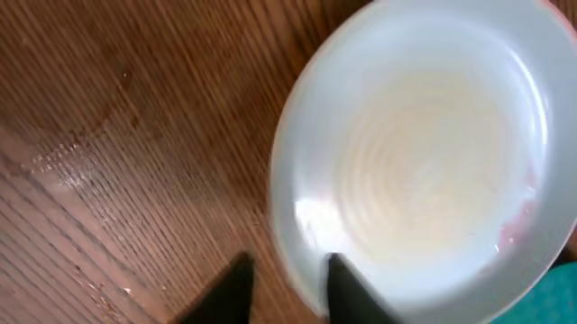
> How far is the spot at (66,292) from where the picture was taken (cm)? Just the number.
16.6
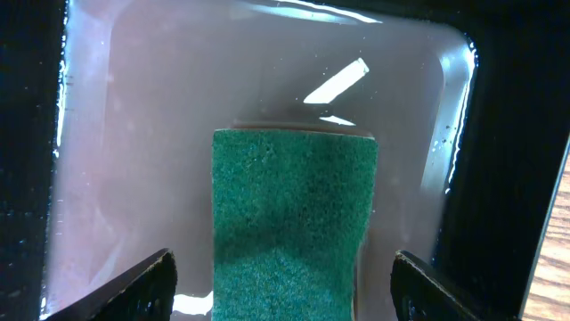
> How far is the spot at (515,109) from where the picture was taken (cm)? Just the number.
9.7
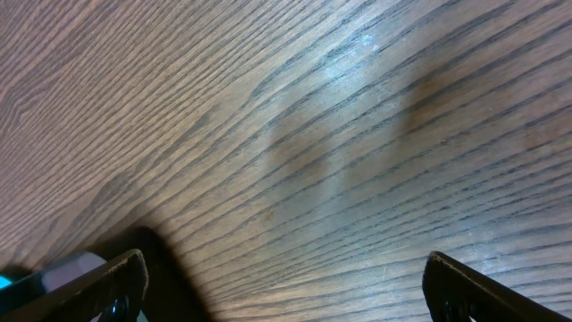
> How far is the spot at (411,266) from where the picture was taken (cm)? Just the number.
15.8
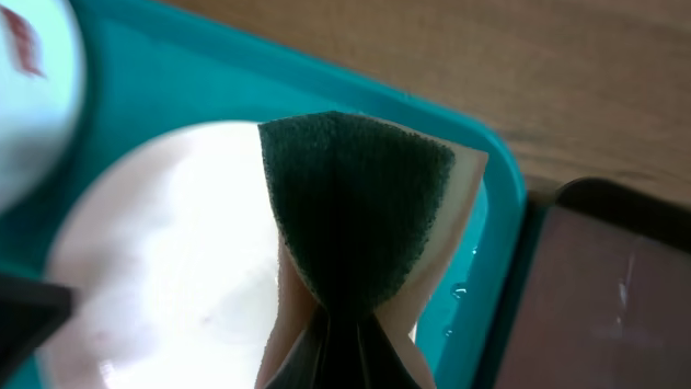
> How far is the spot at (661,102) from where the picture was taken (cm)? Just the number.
21.8
